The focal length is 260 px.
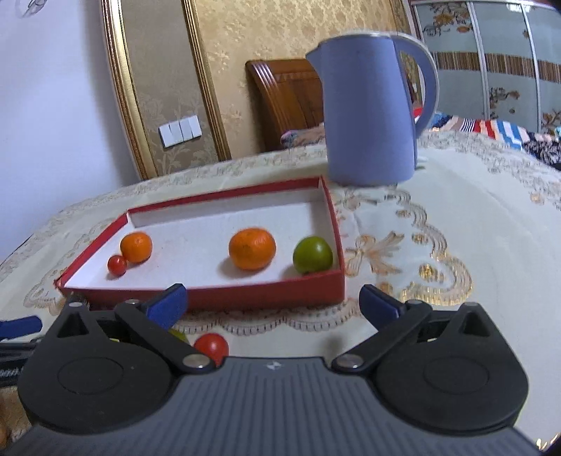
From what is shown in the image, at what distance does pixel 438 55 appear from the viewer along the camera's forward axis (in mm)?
2345

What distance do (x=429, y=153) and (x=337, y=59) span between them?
27.8 centimetres

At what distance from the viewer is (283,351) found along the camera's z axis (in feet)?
0.537

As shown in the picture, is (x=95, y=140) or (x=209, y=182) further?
(x=95, y=140)

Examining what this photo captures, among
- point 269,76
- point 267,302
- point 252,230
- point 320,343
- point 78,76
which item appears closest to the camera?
point 320,343

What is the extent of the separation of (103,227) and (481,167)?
74.1 cm

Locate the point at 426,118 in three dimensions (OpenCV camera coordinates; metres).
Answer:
(0.250, -0.169, 0.346)

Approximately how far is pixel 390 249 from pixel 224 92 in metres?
1.137

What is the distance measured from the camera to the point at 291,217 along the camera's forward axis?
0.324 meters

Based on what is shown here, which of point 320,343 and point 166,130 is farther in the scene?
point 166,130

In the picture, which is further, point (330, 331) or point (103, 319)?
point (330, 331)

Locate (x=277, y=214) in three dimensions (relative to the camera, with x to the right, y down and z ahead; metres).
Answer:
(0.007, -0.010, 0.336)

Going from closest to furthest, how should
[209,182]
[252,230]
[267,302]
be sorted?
[267,302]
[252,230]
[209,182]

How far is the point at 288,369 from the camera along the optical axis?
5.4 centimetres

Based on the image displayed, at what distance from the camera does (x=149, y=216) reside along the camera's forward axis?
389mm

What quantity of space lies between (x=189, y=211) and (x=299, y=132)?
0.953 meters

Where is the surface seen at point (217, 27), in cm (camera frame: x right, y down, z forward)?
(-26.4, -94.0, 98.7)

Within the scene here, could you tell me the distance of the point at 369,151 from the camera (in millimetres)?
351

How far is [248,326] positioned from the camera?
0.623ft

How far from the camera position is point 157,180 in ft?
2.230

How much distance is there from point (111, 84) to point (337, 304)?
114.3 centimetres

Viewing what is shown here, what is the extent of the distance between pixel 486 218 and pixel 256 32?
1376 millimetres

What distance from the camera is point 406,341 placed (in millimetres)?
66
